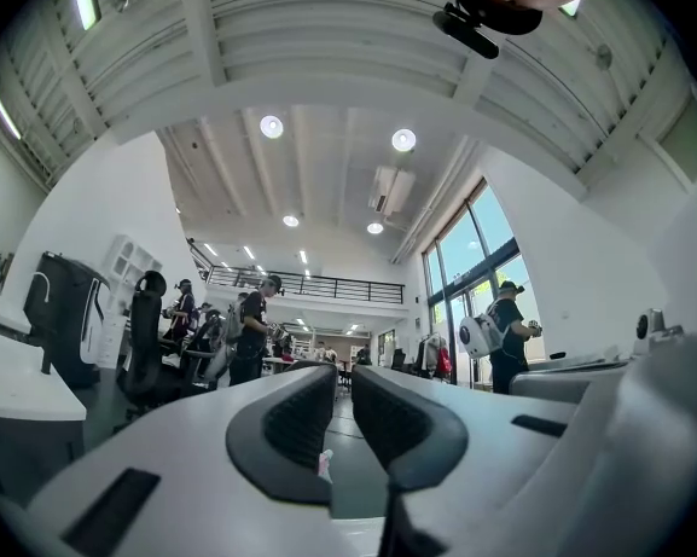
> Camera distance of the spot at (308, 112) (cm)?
371.8cm.
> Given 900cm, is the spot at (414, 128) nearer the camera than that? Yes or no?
Yes.
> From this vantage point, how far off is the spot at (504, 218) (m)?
2.886m.
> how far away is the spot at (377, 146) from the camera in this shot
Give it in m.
4.339m.
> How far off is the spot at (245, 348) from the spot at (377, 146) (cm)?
543.7cm.
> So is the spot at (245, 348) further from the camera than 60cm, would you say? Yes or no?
Yes.
